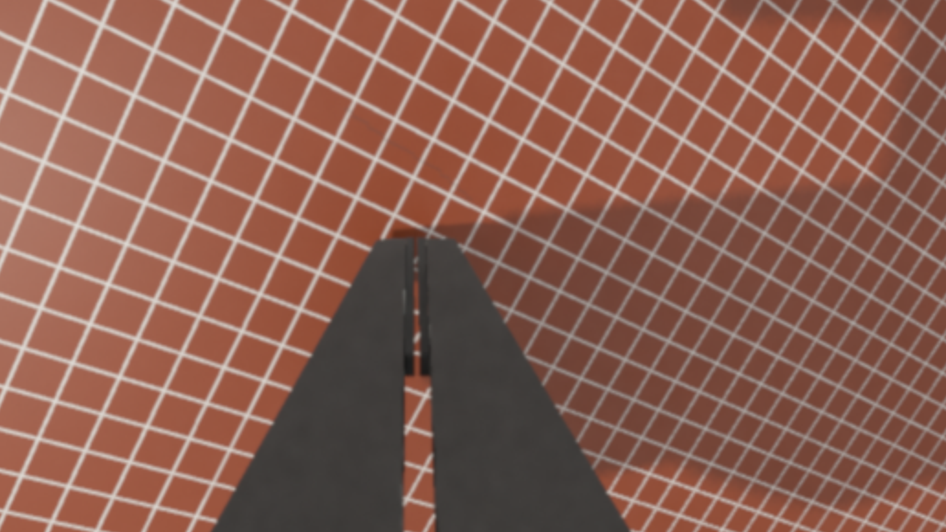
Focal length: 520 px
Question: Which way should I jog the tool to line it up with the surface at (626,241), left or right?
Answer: Should be right.

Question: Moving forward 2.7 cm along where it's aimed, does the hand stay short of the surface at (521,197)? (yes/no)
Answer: no

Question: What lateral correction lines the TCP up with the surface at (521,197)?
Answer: Best guess: 2.4 cm right.

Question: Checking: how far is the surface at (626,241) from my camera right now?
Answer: I'd estimate 12.8 cm.

